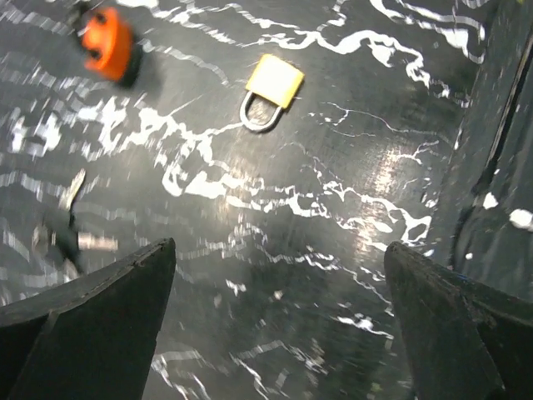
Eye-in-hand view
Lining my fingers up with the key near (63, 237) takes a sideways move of 178 mm to the left.
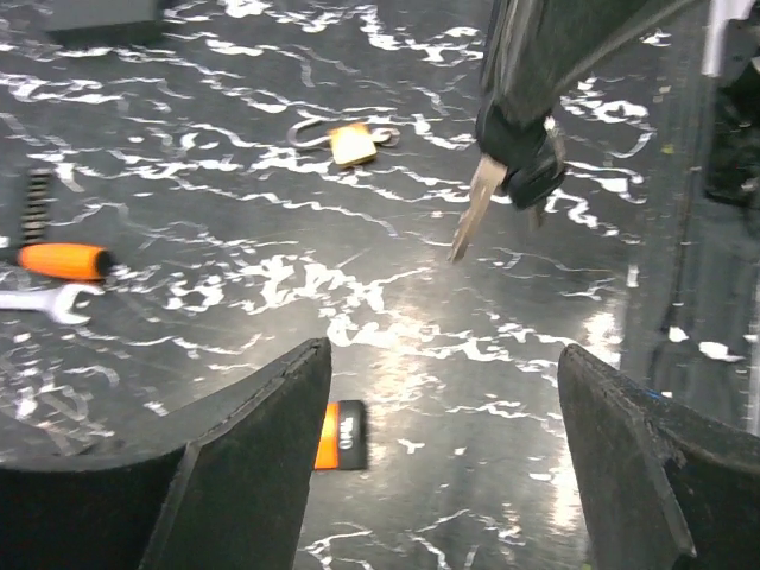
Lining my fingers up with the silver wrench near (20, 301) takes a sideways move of 334 mm to the left.
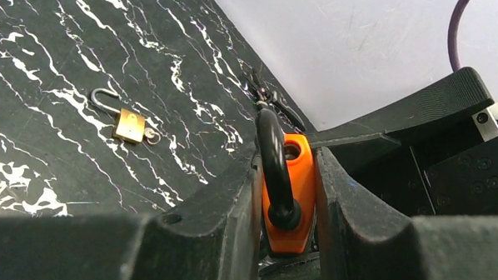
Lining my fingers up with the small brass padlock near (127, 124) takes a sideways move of 193 mm to the left.
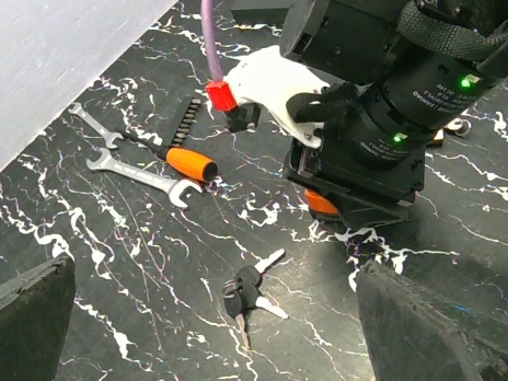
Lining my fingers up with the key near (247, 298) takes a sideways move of 26 mm to the right.
